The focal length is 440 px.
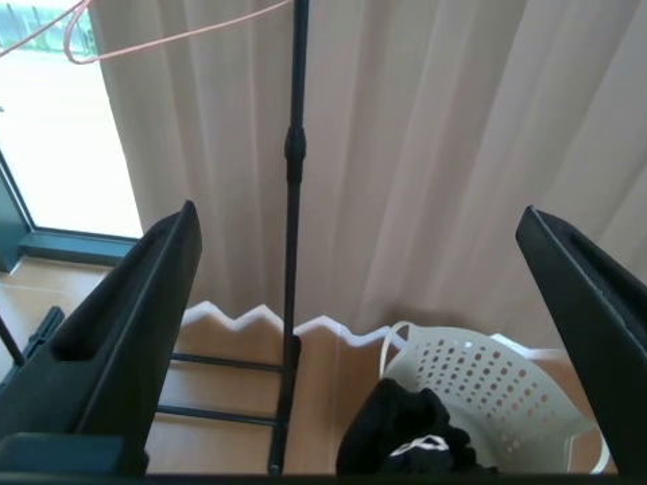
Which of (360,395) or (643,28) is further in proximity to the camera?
(360,395)

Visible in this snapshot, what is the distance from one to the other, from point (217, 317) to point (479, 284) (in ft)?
2.764

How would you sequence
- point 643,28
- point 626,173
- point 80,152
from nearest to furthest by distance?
point 643,28, point 626,173, point 80,152

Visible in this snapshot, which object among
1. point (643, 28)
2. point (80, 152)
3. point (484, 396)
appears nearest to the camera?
point (643, 28)

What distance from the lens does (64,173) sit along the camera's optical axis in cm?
144.2

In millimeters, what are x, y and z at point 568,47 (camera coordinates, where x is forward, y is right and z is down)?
(795, 451, -359)

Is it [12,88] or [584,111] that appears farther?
[12,88]

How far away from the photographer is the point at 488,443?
1.196 m

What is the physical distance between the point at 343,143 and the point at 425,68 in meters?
0.250

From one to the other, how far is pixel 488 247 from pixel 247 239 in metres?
0.656

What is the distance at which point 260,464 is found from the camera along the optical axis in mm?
1154

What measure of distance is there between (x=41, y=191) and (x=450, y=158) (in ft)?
4.463

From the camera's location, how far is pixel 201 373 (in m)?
1.323

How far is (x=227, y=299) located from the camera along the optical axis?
1376mm

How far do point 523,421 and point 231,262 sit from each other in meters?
0.881

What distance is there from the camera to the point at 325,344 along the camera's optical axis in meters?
1.436

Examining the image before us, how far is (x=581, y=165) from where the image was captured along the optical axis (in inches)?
37.71

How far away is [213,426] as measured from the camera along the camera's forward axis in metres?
1.214

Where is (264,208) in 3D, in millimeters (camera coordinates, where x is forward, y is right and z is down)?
(1171, -153, -92)

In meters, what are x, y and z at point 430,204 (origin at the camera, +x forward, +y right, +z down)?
(1.085, 0.268, -0.096)

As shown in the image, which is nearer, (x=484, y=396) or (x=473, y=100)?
(x=473, y=100)

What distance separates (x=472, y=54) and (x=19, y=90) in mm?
1233

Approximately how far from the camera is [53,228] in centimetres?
161.2
